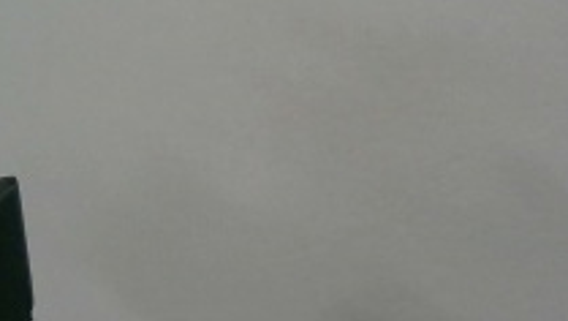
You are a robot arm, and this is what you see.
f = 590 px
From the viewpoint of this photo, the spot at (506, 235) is 0.17 m away.
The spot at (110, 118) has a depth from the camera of 0.19 m.
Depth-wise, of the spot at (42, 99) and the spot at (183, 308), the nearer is the spot at (183, 308).
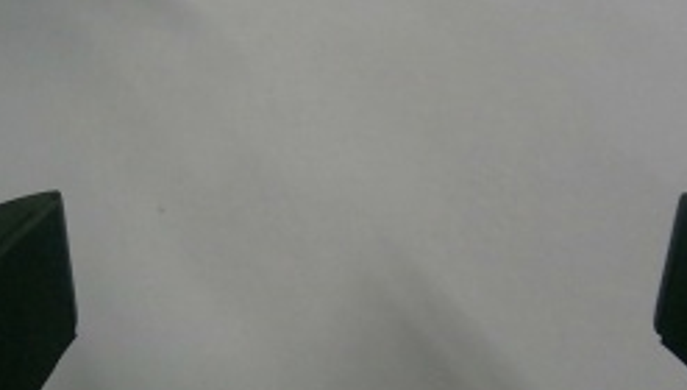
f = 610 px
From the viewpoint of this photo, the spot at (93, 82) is 0.19 m away.
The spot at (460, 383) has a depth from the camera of 0.14 m.
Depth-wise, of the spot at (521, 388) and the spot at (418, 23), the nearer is the spot at (521, 388).
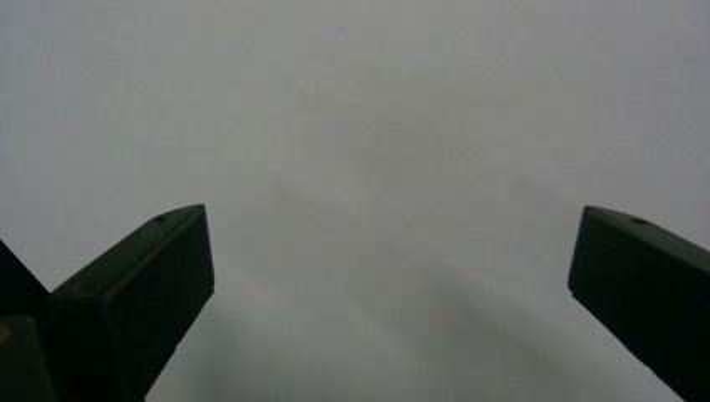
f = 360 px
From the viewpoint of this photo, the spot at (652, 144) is 0.15 m away.
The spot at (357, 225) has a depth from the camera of 0.15 m.
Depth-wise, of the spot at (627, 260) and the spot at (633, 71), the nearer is the spot at (627, 260).
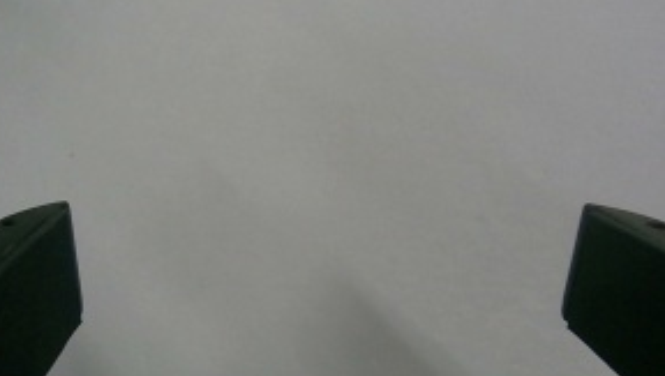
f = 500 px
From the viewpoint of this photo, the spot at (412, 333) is 0.15 m away.
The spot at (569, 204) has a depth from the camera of 0.17 m.
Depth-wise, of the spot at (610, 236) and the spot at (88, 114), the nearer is the spot at (610, 236).
